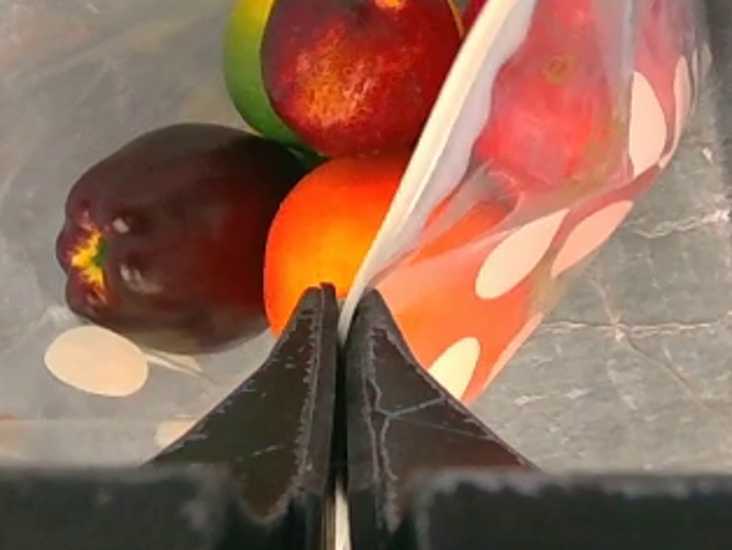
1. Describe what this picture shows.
A dark two-fingered gripper pinches the pale edge of a clear bag with light oval spots, with red, orange and green fruits in and around it on a grey surface.
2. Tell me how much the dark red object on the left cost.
Can't tell from the photo.
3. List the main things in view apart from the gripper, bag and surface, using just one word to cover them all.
Fruit
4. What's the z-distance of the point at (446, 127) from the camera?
6 in
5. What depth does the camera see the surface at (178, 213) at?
10 in
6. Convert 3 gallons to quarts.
3 gallons is 12 quarts.
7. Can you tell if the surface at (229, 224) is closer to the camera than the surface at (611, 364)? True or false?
true
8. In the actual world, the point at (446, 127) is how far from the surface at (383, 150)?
3 in
